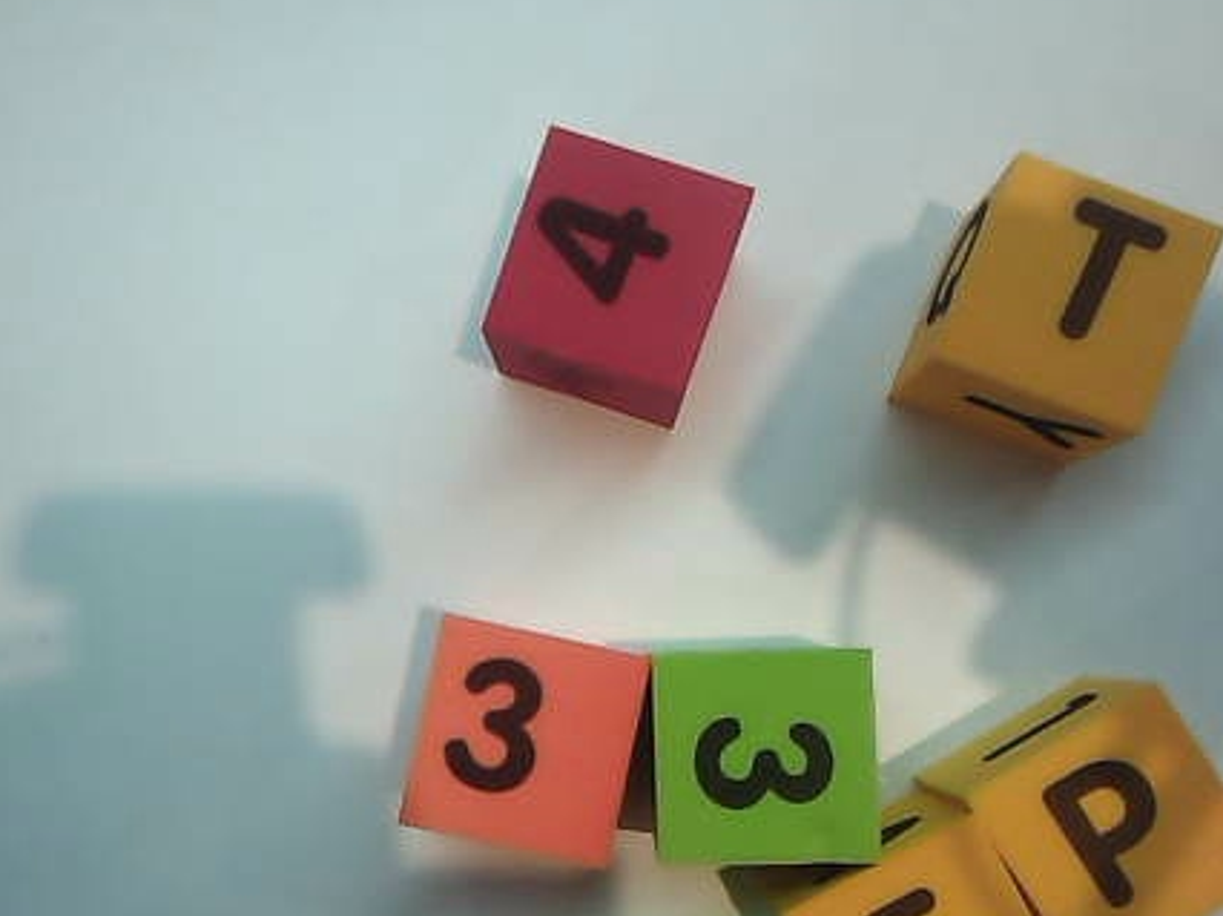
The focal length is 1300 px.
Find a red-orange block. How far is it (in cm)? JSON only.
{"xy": [532, 713], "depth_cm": 30.5}
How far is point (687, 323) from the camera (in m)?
0.304
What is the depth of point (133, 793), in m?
0.362
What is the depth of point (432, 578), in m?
0.357
